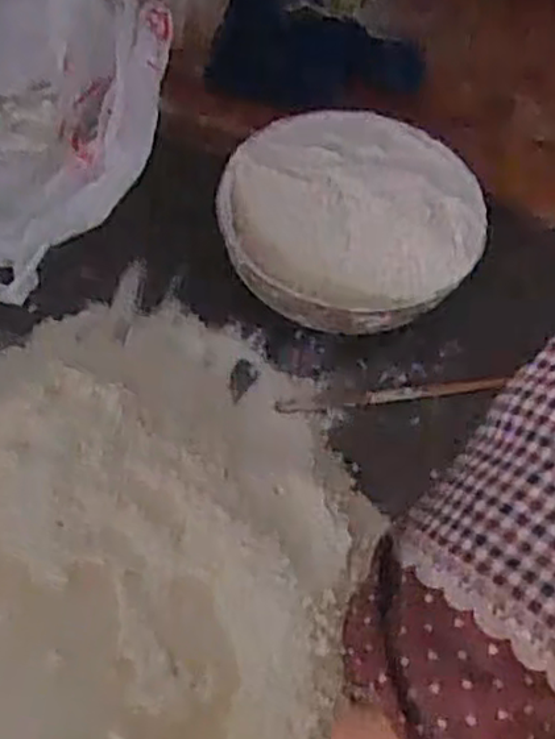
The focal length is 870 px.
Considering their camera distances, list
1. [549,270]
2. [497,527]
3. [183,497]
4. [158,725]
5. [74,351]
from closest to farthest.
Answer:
[497,527] → [158,725] → [183,497] → [74,351] → [549,270]

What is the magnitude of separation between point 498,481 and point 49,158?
468mm

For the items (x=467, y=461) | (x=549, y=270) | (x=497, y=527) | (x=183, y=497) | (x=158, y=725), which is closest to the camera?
(x=497, y=527)

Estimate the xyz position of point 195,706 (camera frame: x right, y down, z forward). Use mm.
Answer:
(-45, 185, 464)

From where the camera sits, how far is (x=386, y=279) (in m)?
0.610

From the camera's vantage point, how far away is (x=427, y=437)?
2.010 ft

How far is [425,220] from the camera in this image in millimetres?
621

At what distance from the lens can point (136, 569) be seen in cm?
50.6

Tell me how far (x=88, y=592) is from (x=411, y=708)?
0.898ft

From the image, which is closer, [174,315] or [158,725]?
[158,725]

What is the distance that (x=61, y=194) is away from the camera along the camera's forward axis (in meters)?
0.622

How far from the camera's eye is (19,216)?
619mm

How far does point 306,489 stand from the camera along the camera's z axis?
1.809 feet

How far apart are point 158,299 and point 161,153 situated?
0.147 meters

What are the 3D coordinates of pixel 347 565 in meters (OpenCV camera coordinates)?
(0.042, 0.118, 0.519)

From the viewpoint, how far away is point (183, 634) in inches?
19.03

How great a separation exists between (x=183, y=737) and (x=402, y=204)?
1.252ft

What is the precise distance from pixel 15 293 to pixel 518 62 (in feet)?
1.656

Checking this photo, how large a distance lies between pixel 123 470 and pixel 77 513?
0.038 metres

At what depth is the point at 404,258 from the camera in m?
0.615

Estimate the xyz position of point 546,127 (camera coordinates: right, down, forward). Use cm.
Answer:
(23.1, -20.9, 78.2)

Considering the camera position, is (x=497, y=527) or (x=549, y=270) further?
(x=549, y=270)

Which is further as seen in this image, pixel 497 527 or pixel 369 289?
pixel 369 289
